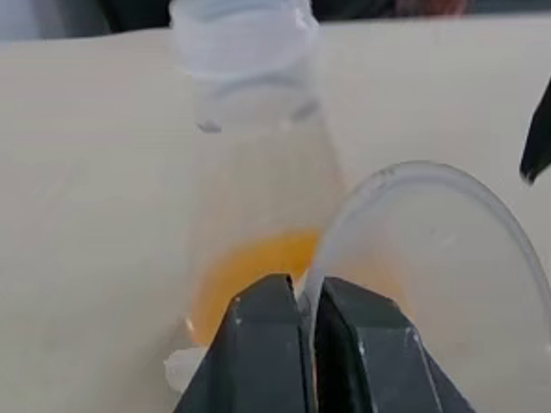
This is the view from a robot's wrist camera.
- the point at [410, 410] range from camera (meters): 0.07
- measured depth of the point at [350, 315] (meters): 0.08
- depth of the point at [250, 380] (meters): 0.07
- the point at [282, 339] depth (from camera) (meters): 0.07
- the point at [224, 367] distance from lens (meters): 0.07
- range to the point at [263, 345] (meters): 0.07
